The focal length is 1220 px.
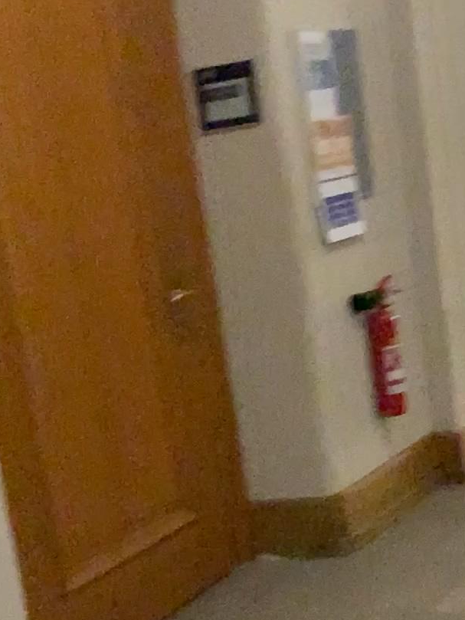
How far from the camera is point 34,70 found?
11.9ft

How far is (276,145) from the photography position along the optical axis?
4208mm

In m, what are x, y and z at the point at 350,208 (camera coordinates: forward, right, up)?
(4.63, 0.45, 0.38)

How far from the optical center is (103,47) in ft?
12.9

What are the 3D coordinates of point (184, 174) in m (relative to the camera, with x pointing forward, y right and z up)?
(4.23, -0.17, 0.47)

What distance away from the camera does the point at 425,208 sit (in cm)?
500

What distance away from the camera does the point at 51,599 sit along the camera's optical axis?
138 inches

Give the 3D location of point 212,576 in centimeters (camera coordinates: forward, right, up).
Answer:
(426, -7, -94)

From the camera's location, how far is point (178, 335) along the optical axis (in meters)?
4.17

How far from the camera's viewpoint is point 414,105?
16.4 ft

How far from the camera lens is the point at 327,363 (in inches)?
172

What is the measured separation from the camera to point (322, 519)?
4304 mm
